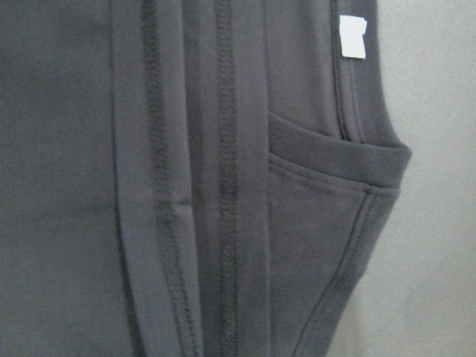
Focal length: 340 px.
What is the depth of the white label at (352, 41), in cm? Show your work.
True span ≈ 2.0 cm
Edge pixels: (352, 57), (353, 16)
Span in pixels = √((353 - 352)² + (57 - 16)²) = 41 px
Depth = focal length × true span / span in pixels = 340 × 2.0 / 41 = 16.6 cm
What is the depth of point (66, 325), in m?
0.144
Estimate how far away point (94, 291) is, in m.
0.146
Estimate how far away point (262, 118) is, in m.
0.158
